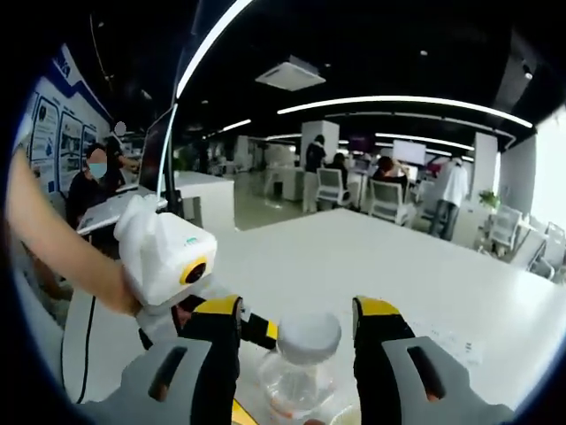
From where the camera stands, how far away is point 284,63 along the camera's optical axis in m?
2.09

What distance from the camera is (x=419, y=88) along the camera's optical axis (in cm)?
231.2

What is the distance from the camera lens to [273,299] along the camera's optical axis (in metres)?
0.33

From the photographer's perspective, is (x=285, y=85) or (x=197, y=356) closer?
(x=197, y=356)

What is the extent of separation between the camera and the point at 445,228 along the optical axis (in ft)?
6.35

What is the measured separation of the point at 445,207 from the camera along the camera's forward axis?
187.8 centimetres

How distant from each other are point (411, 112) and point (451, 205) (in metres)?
3.45

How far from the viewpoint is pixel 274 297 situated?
1.087 feet

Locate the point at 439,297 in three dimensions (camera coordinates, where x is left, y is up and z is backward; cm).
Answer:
(-33.3, -18.6, -29.9)

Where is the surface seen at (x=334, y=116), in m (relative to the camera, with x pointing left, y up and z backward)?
(-1.267, 3.101, -5.126)

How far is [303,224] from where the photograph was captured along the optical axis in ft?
2.41

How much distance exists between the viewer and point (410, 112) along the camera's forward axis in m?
3.74

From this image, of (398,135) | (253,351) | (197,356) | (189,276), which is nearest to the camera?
(197,356)

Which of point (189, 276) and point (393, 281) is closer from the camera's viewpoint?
point (189, 276)

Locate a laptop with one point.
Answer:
(133, 190)

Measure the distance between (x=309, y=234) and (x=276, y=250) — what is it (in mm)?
163

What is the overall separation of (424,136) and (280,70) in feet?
13.89

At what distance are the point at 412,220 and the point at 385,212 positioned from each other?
22.21 inches
